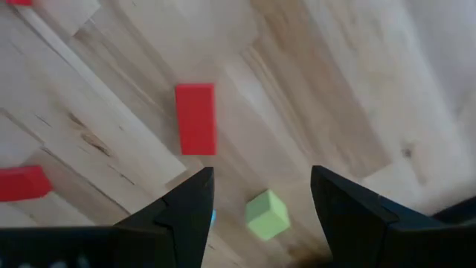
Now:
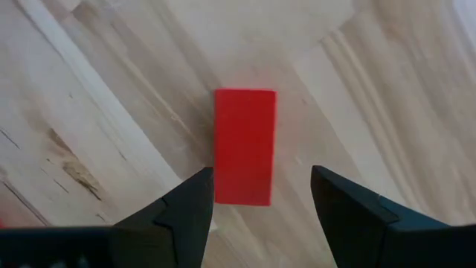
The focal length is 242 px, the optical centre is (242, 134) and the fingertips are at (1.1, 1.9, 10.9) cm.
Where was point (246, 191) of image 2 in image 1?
[199, 146]
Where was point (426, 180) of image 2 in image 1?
[311, 134]
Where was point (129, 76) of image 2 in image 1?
[118, 76]
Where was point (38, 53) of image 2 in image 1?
[54, 64]
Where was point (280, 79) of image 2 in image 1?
[216, 76]
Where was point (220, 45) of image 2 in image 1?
[176, 56]
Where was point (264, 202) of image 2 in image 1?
[212, 153]
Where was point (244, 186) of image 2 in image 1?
[197, 143]
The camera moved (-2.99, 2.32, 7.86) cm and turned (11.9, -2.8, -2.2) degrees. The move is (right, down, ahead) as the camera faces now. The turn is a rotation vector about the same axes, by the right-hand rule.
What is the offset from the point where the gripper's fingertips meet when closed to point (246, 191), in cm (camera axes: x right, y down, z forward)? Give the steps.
Match in image 1: (199, 146)
Lens distortion: small
Corrected for the turn = (199, 146) rotated by (-11.9, 2.8, 2.2) degrees = (209, 196)
Parallax in x = 209 − 246 = -37 px
Pixels from centre = 209 − 242 = -33 px
Depth = (focal length × move right − pixels from centre × move ahead) / parallax = (242 × (-2.99) − (-33) × 7.86) / (-37) = (-723.58 − (-259.38)) / (-37) = -464.2 / (-37) = 12.5 cm
Right of the camera = (x − centre x) × depth / focal length = (246 − 242) × 12.5 / 242 = 0.2 cm
Down from the camera = (y − centre y) × depth / focal length = (191 − 134) × 12.5 / 242 = 2.9 cm
From the fingertips = (right, down, depth) − fingertips = (0.2, 2.9, 12.5) − (1.1, 1.9, 10.9) = (-0.9, 1.0, 1.6) cm
Is that point where the fingertips would close? maybe
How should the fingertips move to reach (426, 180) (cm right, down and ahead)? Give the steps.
Match in image 1: (311, 134)
Lens distortion: small
Corrected for the turn = (311, 134) rotated by (-11.9, 2.8, 2.2) degrees = (325, 188)
Parallax in x = 325 − 426 = -101 px
Pixels from centre = 325 − 242 = 83 px
Depth = (focal length × move right − pixels from centre × move ahead) / parallax = (242 × (-2.99) − 83 × 7.86) / (-101) = (-723.58 − 652.38) / (-101) = -1375.96 / (-101) = 13.6 cm
Right of the camera ≈ 10.5 cm
Down from the camera ≈ 2.6 cm
From the fingertips = (right, down, depth) − fingertips = (10.5, 2.6, 13.6) − (1.1, 1.9, 10.9) = (9.4, 0.7, 2.7) cm
Is that point where the fingertips would close? no
